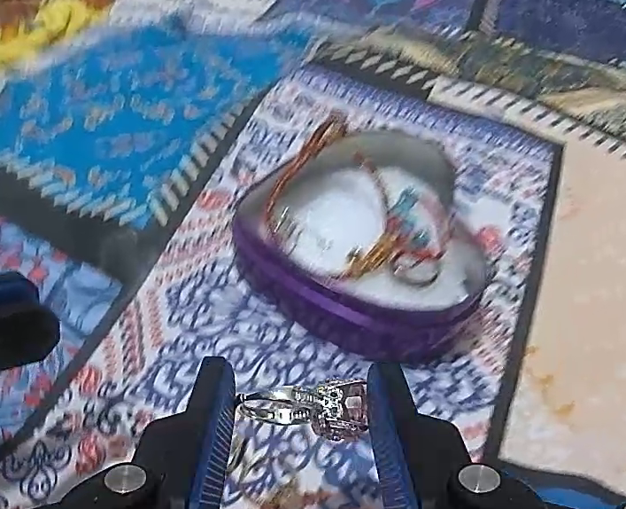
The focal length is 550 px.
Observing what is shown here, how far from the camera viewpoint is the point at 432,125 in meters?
0.30

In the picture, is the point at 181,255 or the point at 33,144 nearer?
the point at 181,255

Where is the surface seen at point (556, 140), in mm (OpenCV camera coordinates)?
(141, -65, 290)

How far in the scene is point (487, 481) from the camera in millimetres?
77

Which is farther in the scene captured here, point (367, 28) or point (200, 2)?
point (200, 2)

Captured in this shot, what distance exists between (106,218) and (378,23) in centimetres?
32.3

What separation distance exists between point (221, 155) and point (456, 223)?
130 millimetres

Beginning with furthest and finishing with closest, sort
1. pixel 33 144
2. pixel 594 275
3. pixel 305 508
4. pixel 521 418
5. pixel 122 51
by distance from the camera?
1. pixel 122 51
2. pixel 33 144
3. pixel 594 275
4. pixel 521 418
5. pixel 305 508

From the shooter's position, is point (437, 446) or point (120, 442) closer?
point (437, 446)

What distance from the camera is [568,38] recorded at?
1.558ft

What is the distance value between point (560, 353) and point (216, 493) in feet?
0.55

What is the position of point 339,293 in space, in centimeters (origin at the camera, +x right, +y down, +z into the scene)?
(0.9, 1.3, 18.9)

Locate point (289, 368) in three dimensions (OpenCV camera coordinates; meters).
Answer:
(-0.009, 0.043, 0.202)

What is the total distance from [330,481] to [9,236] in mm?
193

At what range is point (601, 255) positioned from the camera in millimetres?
241

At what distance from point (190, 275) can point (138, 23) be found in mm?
403

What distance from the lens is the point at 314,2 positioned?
0.50 m

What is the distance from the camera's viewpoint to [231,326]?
0.21 m

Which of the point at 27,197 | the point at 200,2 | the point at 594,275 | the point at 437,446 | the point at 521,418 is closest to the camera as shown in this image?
the point at 437,446

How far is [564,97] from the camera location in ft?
1.04

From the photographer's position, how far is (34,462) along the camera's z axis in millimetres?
181

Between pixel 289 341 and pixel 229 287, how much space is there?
0.04m

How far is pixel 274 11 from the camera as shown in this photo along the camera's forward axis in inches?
19.84
